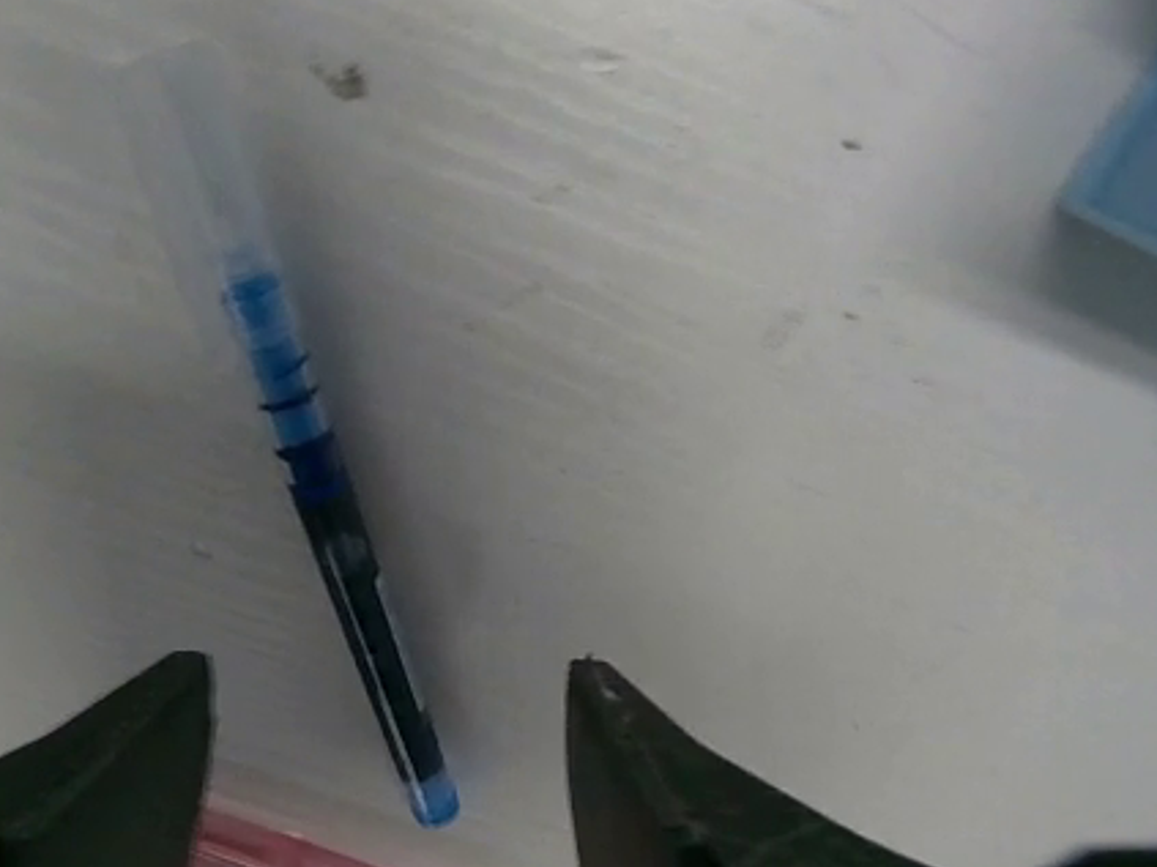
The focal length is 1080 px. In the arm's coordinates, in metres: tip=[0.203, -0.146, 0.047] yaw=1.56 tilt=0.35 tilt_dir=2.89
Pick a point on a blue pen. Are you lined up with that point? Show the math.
Blue pen: pixel (184, 135)
Where the gripper would land: (374, 558)
Error right in the picture: about -0.024 m
Error up in the picture: about 0.066 m
Picture right, in the arm's axes = (cos(yaw), sin(yaw)) = (cos(1.56), sin(1.56)) = (0.011, 1.000)
Picture up, in the arm's axes = (-sin(yaw), cos(yaw)) = (-1.000, 0.011)
Move = error right * picture right + error up * picture up = -0.024 * (0.011, 1.000) + 0.066 * (-1.000, 0.011) = (-0.066, -0.023) m
Target = tip + move = (0.203, -0.146) + (-0.066, -0.023) = (0.137, -0.169) m
Length of the move = sqrt((-0.066)^2 + (-0.023)^2) = 0.070 m
Lined up (within 0.02 m)? 0.070 >= 0.02, so no
